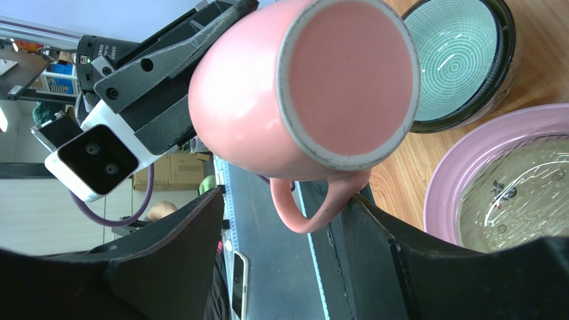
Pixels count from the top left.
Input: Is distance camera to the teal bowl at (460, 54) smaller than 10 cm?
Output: no
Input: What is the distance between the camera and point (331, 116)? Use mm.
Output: approx. 92 mm
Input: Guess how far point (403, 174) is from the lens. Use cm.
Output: approx. 35.9 cm
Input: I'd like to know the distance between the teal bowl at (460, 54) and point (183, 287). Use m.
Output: approx. 0.287 m
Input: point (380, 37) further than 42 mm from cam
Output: yes
